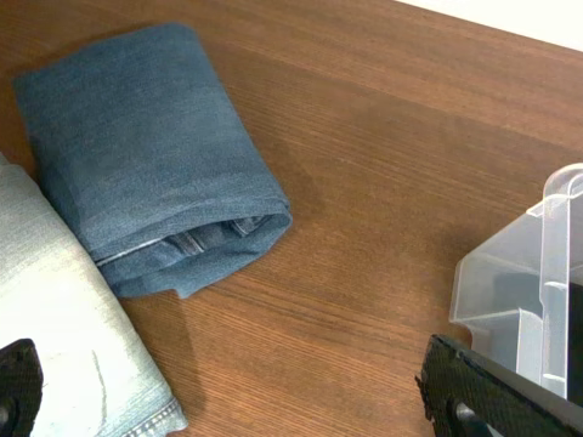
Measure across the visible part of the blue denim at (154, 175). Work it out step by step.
Real size ≈ 24.8 cm
Endpoints: (84, 49), (213, 281)
Size in the image = sqrt((213 - 84)^2 + (281 - 49)^2) = 265 px
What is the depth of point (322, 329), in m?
0.337
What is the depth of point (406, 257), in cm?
36.4
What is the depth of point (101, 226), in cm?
30.8
